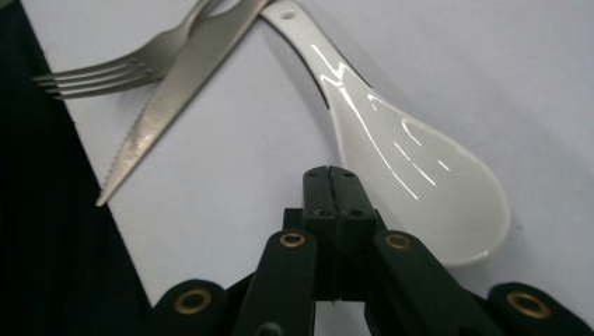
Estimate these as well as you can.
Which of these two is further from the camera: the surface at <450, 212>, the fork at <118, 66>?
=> The fork at <118, 66>.
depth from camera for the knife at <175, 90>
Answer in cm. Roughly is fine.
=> 13 cm.
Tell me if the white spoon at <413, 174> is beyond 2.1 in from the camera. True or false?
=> True.
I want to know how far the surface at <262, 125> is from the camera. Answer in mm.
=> 124 mm.
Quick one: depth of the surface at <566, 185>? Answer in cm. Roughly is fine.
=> 10 cm.
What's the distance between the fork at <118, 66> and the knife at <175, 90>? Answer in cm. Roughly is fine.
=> 3 cm.
